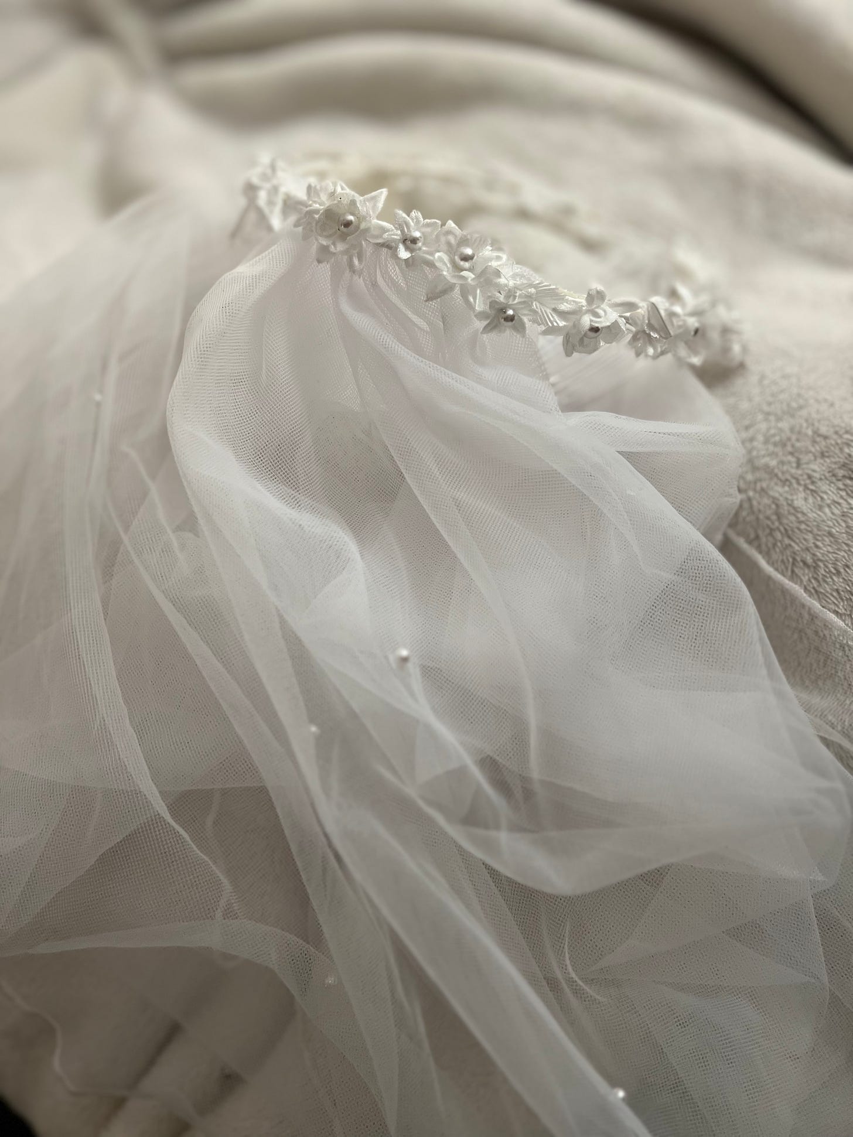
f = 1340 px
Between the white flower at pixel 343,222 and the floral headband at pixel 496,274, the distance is 0.05 metres.
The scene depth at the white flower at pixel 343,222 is 0.40 metres.
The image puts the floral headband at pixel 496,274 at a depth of 0.40 metres.
